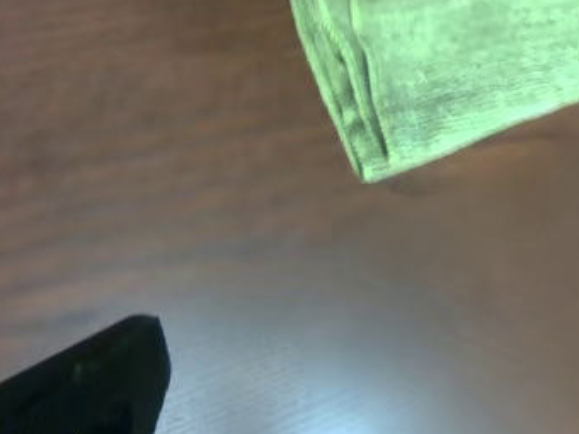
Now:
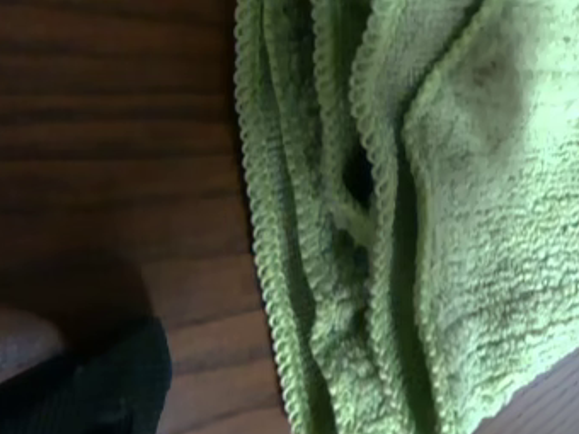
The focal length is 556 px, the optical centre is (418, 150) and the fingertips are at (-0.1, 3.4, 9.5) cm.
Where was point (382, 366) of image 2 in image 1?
[368, 132]
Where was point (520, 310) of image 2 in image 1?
[440, 107]
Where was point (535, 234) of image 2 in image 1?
[450, 69]
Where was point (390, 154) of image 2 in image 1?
[346, 47]
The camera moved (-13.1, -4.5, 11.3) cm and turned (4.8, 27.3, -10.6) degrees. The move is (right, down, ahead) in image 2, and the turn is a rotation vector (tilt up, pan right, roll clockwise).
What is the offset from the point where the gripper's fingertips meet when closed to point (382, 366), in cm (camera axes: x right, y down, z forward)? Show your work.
Match in image 1: (368, 132)
Lens distortion: small
With the camera's turn undone = (368, 132) rotated by (-4.8, -27.3, 10.6) degrees = (67, 142)
Shift in x = 67 − 382 = -315 px
Pixels from centre = 67 − 418 = -351 px
Depth = (focal length × move right − pixels from centre × move ahead) ÷ shift = (556 × (-13.1) − (-351) × 11.3) ÷ (-315) = (-7283.6 − (-3966.3)) ÷ (-315) = -3317.3 ÷ (-315) = 10.5 cm
Right of the camera = (x − centre x) × depth ÷ focal length = (382 − 418) × 10.5 ÷ 556 = -0.7 cm
Down from the camera = (y − centre y) × depth ÷ focal length = (366 − 150) × 10.5 ÷ 556 = 4.1 cm
Offset = (right, down, depth) − fingertips = (-0.7, 4.1, 10.5) − (-0.1, 3.4, 9.5) = (-0.6, 0.7, 1.0) cm
Would the fingertips close on that exact spot? maybe
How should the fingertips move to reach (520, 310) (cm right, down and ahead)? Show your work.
Match in image 1: (440, 107)
Lens distortion: small
With the camera's turn undone = (440, 107) rotated by (-4.8, -27.3, 10.6) degrees = (164, 131)
Shift in x = 164 − 520 = -356 px
Pixels from centre = 164 − 418 = -254 px
Depth = (focal length × move right − pixels from centre × move ahead) ÷ shift = (556 × (-13.1) − (-254) × 11.3) ÷ (-356) = (-7283.6 − (-2870.2)) ÷ (-356) = -4413.4 ÷ (-356) = 12.4 cm
Right of the camera = (x − centre x) × depth ÷ focal length = (520 − 418) × 12.4 ÷ 556 = 2.3 cm
Down from the camera = (y − centre y) × depth ÷ focal length = (310 − 150) × 12.4 ÷ 556 = 3.6 cm
Offset = (right, down, depth) − fingertips = (2.3, 3.6, 12.4) − (-0.1, 3.4, 9.5) = (2.4, 0.2, 2.9) cm
Would the fingertips close on that exact spot? no
